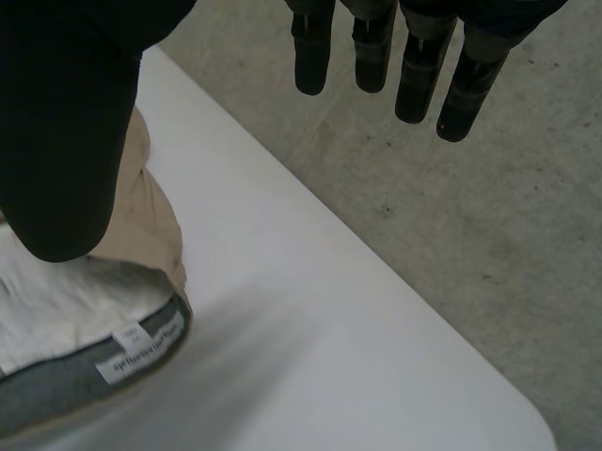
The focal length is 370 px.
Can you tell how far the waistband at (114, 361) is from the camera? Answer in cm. Around 25.0 cm.
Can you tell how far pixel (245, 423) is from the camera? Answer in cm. Around 28.6 cm.
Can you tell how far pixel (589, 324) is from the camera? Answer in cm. Around 57.3 cm.
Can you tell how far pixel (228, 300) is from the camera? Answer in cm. Around 37.6 cm.
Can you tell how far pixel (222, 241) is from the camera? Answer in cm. Around 44.2 cm.
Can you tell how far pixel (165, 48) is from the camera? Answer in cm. Around 84.5 cm.
